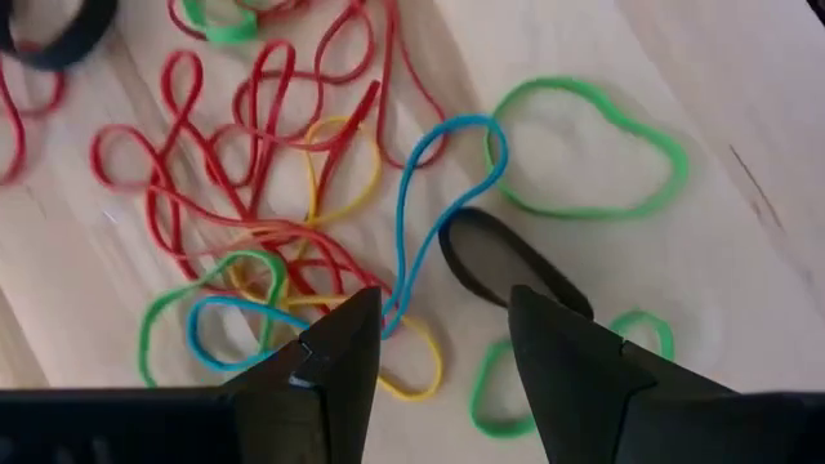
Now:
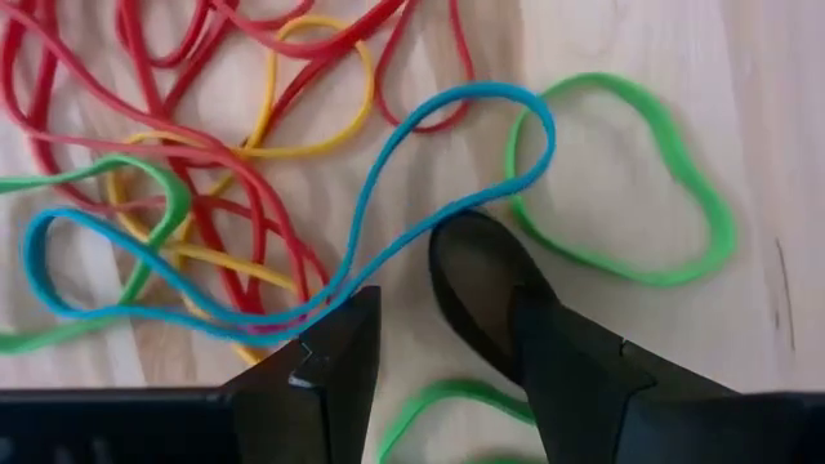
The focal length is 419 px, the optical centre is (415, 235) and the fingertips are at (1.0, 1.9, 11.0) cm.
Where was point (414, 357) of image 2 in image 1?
[471, 329]
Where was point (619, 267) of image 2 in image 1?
[603, 211]
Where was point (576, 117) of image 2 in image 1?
[528, 116]
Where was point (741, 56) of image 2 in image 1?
[641, 25]
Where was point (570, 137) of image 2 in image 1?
[528, 131]
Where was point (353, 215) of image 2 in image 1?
[395, 241]
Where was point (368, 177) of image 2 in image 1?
[396, 211]
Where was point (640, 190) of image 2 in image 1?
[598, 150]
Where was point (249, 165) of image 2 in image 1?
[315, 230]
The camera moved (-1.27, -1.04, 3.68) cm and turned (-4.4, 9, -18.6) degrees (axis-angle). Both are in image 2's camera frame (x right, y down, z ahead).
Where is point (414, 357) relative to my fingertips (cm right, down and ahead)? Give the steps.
In image 1: (471, 329)
Lens distortion: small
Corrected for the turn = (471, 329) rotated by (4.4, -9, 18.6) degrees = (379, 298)
Parallax in y = 298 - 357 = -59 px
Pixels from centre = 298 - 235 = 63 px
Depth = (focal length · move down - pixels from centre · move ahead) / parallax = (419 · (-1.04) - 63 · 3.68) / (-59) = (-435.76 - 231.84) / (-59) = -667.6 / (-59) = 11.3 cm
Right of the camera = (x - centre x) · depth / focal length = (414 - 415) · 11.3 / 419 = 0.0 cm
Down from the camera = (y - centre y) · depth / focal length = (357 - 235) · 11.3 / 419 = 3.3 cm
From the fingertips = (right, down, depth) - fingertips = (0.0, 3.3, 11.3) - (1.0, 1.9, 11.0) = (-1.0, 1.4, 0.3) cm
Would the fingertips close on that exact spot? maybe
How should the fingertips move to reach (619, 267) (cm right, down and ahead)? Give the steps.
In image 1: (603, 211)
Lens distortion: small
Corrected for the turn = (603, 211) rotated by (4.4, -9, 18.6) degrees = (533, 229)
Parallax in x = 533 - 619 = -86 px
Pixels from centre = 533 - 415 = 118 px
Depth = (focal length · move right - pixels from centre · move ahead) / parallax = (419 · (-1.27) - 118 · 3.68) / (-86) = (-532.13 - 434.24) / (-86) = -966.37 / (-86) = 11.2 cm
Right of the camera = (x - centre x) · depth / focal length = (619 - 415) · 11.2 / 419 = 5.5 cm
Down from the camera = (y - centre y) · depth / focal length = (267 - 235) · 11.2 / 419 = 0.9 cm
From the fingertips = (right, down, depth) - fingertips = (5.5, 0.9, 11.2) - (1.0, 1.9, 11.0) = (4.5, -1.0, 0.2) cm
Would the fingertips close on that exact spot? maybe
